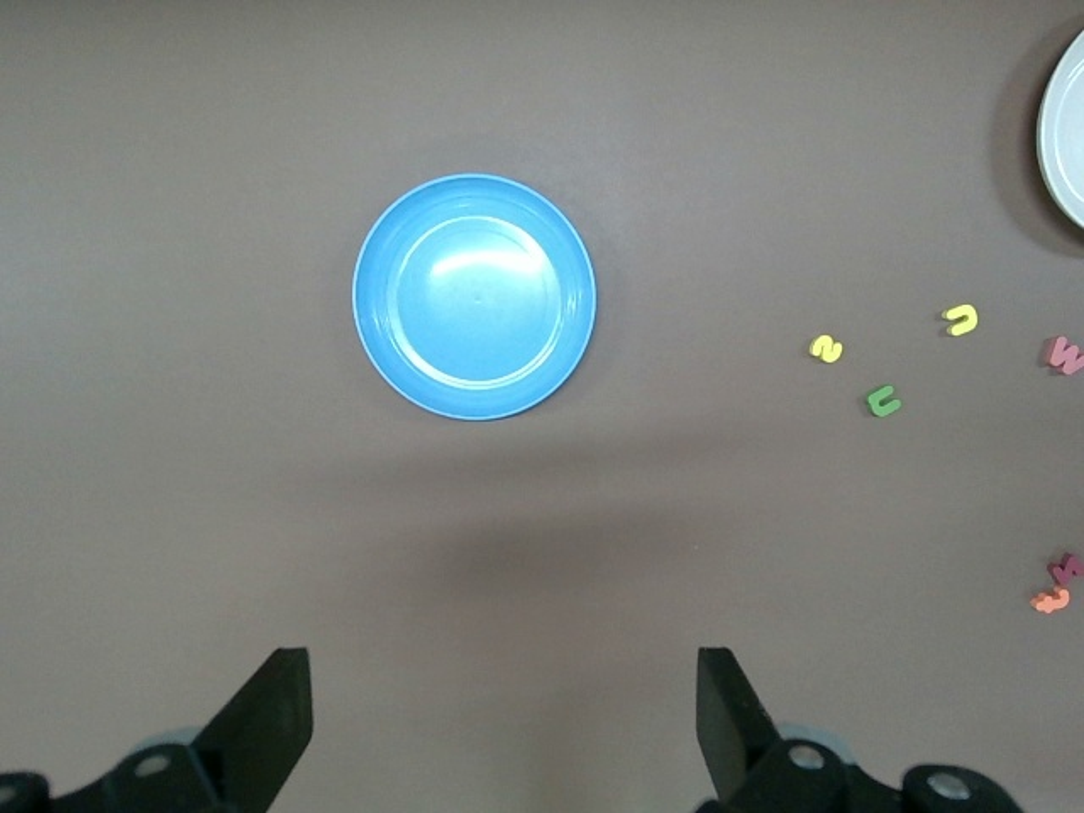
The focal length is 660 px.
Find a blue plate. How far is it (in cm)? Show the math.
Pixel: (471, 278)
Edges: (475, 175), (475, 419)
Size in the image = 419 - 175 = 244 px
True size ~ 19.7 cm
Depth = focal length * true size / size in the image = 660 * 19.7 / 244 = 53.3 cm
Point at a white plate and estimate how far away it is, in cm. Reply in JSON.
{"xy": [1052, 139], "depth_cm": 52.7}
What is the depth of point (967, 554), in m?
0.60
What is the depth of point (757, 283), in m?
0.56
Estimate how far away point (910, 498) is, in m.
0.59
